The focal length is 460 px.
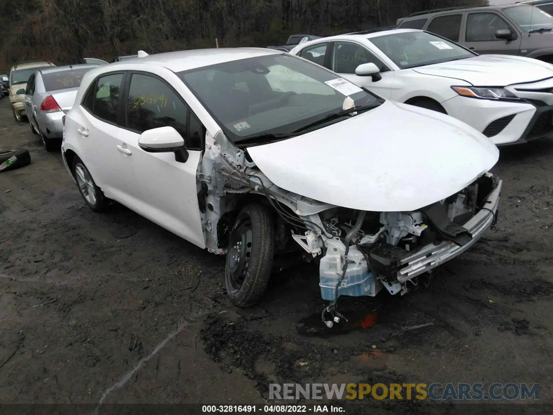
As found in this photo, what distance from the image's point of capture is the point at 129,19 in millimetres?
31531

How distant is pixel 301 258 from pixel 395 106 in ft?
5.24

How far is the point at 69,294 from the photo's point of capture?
399cm

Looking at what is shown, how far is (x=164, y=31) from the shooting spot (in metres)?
31.4

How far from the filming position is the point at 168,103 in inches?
151

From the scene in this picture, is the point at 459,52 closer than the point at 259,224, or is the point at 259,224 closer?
the point at 259,224

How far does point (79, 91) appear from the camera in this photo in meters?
5.29

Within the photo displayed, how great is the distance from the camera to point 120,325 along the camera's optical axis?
347 centimetres

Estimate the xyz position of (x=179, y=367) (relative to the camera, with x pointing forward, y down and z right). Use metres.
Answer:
(2.95, 1.03, -0.62)

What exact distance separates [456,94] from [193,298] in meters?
3.84

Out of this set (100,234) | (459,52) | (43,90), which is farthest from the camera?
(43,90)

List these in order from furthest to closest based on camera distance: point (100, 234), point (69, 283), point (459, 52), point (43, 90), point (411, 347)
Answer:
point (43, 90), point (459, 52), point (100, 234), point (69, 283), point (411, 347)

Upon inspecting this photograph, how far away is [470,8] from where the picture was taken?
26.8 ft

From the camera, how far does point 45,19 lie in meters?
31.6

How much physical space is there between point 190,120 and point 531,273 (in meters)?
2.84

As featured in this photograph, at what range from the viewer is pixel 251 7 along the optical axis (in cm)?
3072

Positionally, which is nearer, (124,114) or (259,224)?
(259,224)

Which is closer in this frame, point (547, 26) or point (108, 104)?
point (108, 104)

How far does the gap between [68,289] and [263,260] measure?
6.53 feet

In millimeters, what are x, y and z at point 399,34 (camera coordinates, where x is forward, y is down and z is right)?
(6605, -2485, 1769)

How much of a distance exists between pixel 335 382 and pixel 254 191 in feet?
4.43

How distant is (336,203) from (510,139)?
3450 mm

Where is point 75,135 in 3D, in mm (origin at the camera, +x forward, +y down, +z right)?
(5215, -819, -2279)
